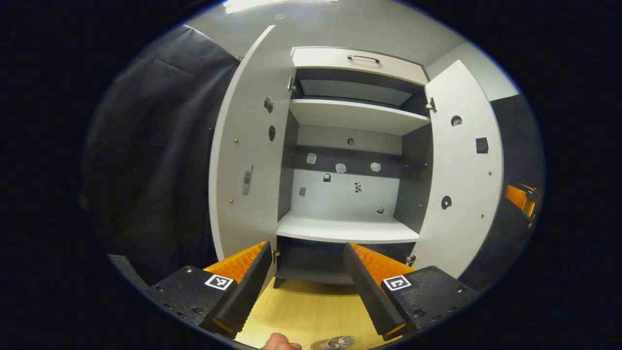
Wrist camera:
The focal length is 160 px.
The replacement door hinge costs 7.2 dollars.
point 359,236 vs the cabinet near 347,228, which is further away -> the cabinet near 347,228
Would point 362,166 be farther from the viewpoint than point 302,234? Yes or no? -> yes
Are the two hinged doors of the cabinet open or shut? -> Both of the hinged doors are open.
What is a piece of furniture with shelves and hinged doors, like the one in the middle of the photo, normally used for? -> storing things
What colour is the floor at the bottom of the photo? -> yellowish tan
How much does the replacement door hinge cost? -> The replacement door hinge costs 7.2 dollars.
